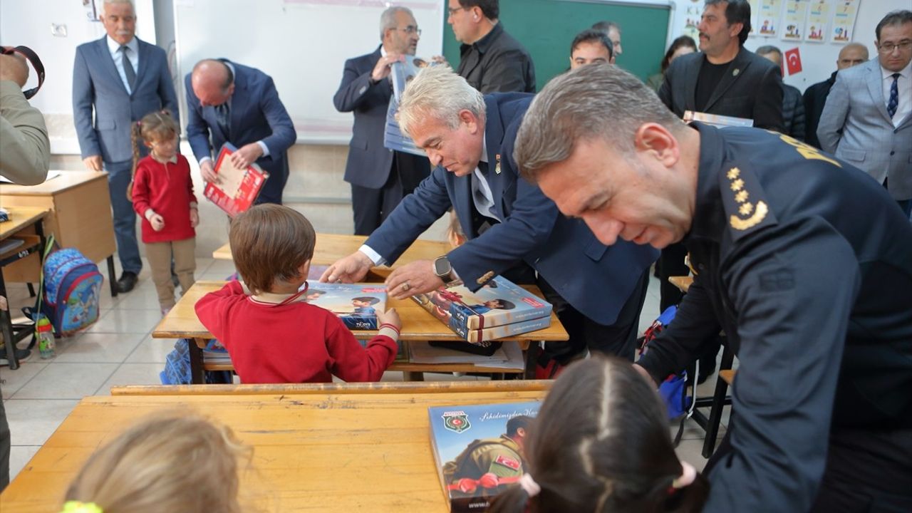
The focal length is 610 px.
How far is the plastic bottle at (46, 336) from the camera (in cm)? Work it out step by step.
Opposite edges: (43, 315), (48, 358)
Real size ≈ 24.2 cm
Apparent size = √((48 − 43)² + (358 − 315)²) = 43 px
Distance from the camera = focal length × real size ÷ apparent size = 610 × 24.2 ÷ 43 = 343.3 cm
